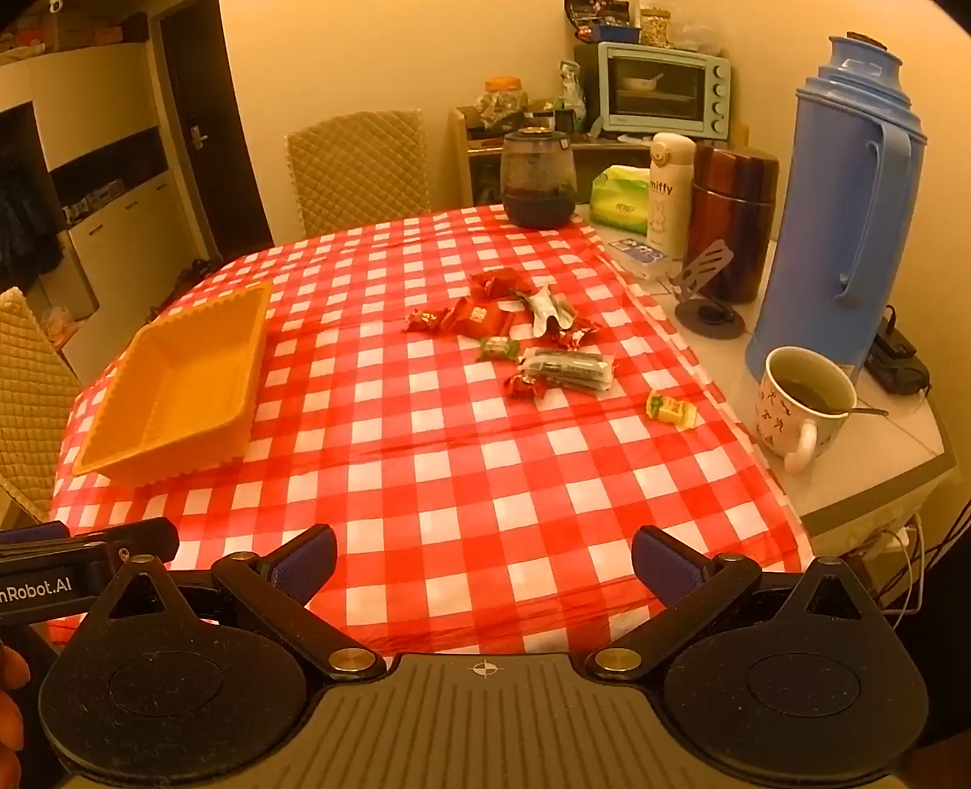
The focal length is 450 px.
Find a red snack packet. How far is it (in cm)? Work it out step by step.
Pixel: (470, 318)
Endpoints: (450, 312), (509, 328)
Apparent size = √((509 - 450)² + (328 - 312)²) = 61 px
Physical size ≈ 6.5 cm
Distance = focal length × physical size / apparent size = 450 × 6.5 / 61 = 48.0 cm
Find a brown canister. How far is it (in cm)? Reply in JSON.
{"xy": [733, 193], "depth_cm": 41.9}
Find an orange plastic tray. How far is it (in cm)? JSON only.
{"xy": [180, 398], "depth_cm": 45.8}
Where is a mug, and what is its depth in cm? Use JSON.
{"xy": [800, 382], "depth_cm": 33.4}
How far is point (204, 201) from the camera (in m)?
2.631
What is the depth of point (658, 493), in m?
0.320
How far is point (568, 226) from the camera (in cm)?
69.9
